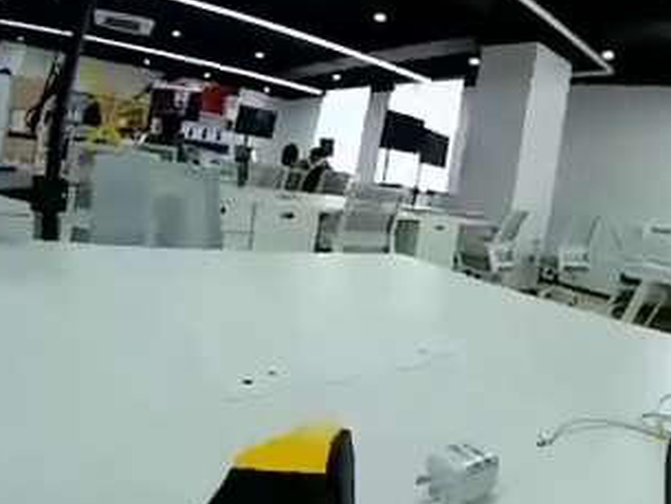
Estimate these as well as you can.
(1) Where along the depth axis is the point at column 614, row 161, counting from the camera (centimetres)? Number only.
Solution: 444.3
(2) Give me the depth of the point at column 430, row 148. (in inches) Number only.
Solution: 182.1
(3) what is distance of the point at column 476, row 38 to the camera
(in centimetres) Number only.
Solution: 456.4
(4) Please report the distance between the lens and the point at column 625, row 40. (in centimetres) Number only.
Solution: 353.4
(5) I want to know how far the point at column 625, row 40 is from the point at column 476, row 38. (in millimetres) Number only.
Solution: 1659
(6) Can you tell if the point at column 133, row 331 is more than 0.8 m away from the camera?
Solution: No.
